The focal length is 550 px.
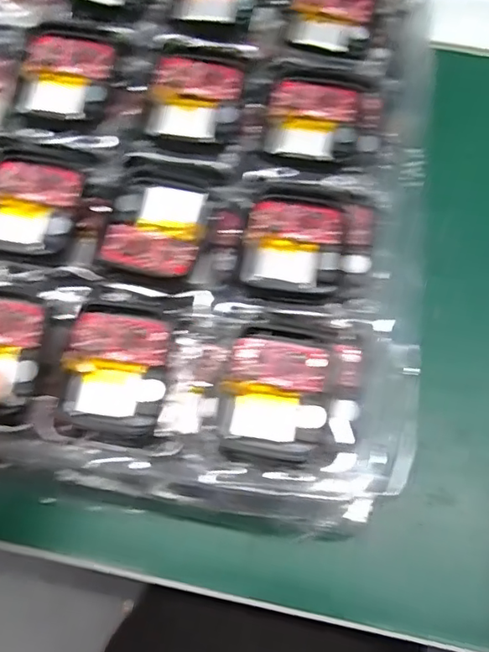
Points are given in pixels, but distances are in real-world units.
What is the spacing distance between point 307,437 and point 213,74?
146mm

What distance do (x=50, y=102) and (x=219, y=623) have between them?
0.304 meters

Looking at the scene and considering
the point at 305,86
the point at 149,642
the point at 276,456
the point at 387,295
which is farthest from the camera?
the point at 149,642

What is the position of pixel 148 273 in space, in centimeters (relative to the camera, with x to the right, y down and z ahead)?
(-3.3, -1.8, 19.2)

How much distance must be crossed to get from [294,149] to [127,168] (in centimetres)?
6.4

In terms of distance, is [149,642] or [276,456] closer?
[276,456]

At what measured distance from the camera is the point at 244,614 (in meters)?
0.343

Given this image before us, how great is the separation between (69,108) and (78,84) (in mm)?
11

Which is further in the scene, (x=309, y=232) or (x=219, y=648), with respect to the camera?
(x=219, y=648)

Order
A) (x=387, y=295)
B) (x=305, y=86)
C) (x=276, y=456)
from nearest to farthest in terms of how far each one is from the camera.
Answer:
(x=276, y=456) → (x=387, y=295) → (x=305, y=86)

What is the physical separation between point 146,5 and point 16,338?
5.88 inches

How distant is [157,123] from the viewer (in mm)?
217

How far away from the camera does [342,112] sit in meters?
0.219

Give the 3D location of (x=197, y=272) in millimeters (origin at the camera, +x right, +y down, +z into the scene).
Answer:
(-16, -19, 195)

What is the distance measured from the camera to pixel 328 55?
9.04 inches

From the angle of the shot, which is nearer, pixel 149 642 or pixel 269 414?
pixel 269 414

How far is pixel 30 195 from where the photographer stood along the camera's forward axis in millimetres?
210

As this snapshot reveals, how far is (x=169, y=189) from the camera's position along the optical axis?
0.207 metres

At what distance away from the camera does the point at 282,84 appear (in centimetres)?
22.2

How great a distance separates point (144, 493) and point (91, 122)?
0.477 ft

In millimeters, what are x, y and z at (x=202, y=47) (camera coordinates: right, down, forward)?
(-17, -113, 227)

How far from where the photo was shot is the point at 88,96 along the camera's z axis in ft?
0.720

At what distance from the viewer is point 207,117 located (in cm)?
21.7
